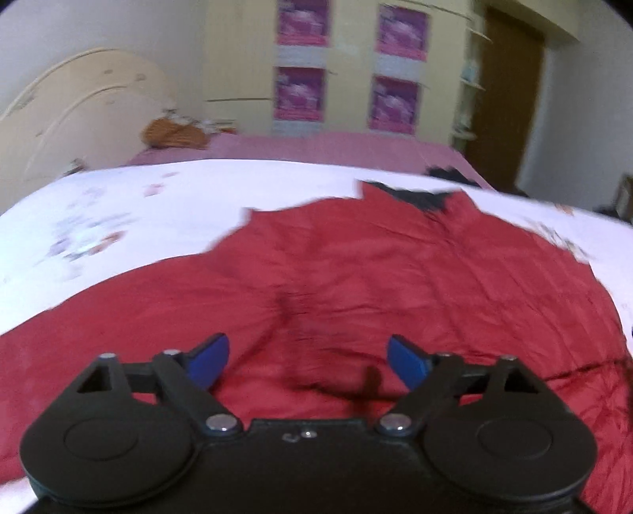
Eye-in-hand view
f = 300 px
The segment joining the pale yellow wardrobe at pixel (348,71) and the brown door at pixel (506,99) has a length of 174.4 cm.
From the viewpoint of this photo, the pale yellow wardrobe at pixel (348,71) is 186.9 cm away.
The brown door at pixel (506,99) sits 212.7 cm from the camera.
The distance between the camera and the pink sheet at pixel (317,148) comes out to 147.7 cm.
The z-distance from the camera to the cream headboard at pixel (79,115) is 79.5 cm.
